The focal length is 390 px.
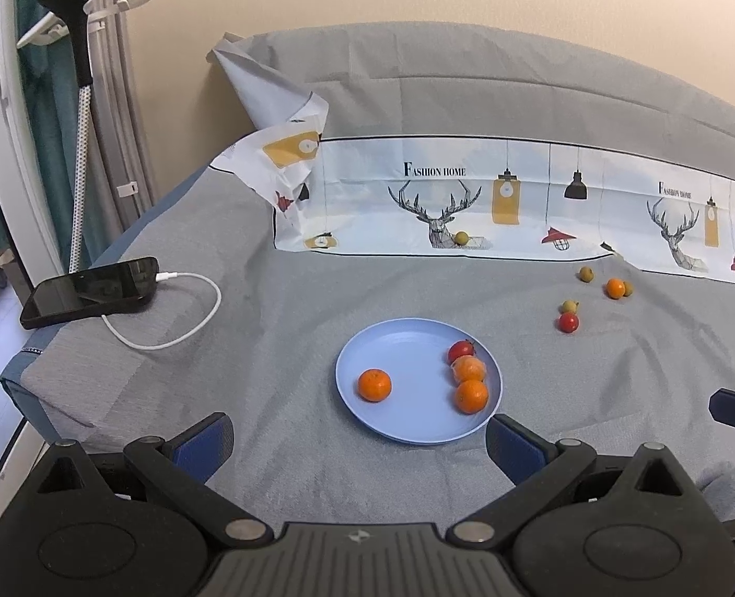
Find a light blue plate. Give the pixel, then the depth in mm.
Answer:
(405, 423), 404 mm

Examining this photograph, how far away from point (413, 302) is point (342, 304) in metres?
0.11

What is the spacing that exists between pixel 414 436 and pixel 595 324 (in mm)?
363

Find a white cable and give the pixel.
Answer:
(218, 302)

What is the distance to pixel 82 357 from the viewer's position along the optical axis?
0.864ft

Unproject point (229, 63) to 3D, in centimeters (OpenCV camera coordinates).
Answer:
(-28.1, -49.0, 66.0)

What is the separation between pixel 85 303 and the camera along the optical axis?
0.30m

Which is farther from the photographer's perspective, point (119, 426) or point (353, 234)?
point (353, 234)

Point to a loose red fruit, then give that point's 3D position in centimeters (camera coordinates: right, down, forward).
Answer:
(568, 322), at (29.9, 3.1, 52.2)

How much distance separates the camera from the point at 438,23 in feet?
2.08

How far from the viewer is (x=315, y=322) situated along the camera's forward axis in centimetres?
54.2

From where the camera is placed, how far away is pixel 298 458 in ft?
1.22

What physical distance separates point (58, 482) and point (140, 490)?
0.074 ft

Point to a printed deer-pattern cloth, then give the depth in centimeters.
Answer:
(531,203), 76.2 centimeters

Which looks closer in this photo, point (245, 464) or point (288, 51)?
point (245, 464)

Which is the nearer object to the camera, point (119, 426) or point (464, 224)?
point (119, 426)

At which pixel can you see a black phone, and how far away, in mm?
[92, 292], 315 mm

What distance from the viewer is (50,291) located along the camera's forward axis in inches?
12.32

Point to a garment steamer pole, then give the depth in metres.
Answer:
[81, 156], 0.577 metres

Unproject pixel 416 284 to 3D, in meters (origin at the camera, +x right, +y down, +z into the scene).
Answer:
(0.078, -0.022, 0.621)

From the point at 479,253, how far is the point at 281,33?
2.002 feet

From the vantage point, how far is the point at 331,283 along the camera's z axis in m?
0.62

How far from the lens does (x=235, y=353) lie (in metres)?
0.44
